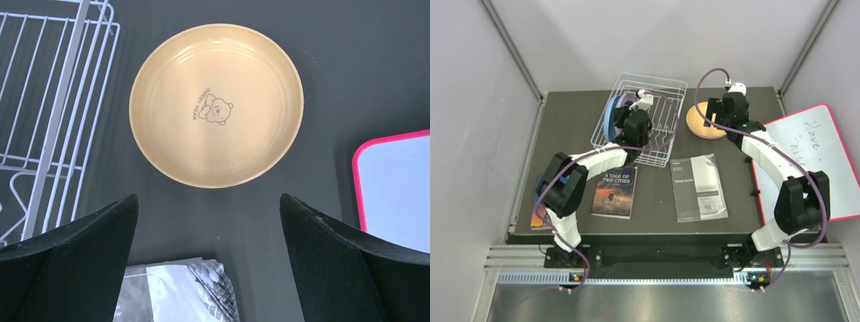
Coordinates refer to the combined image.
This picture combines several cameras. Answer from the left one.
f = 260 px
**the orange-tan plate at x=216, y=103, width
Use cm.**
19.7 cm.

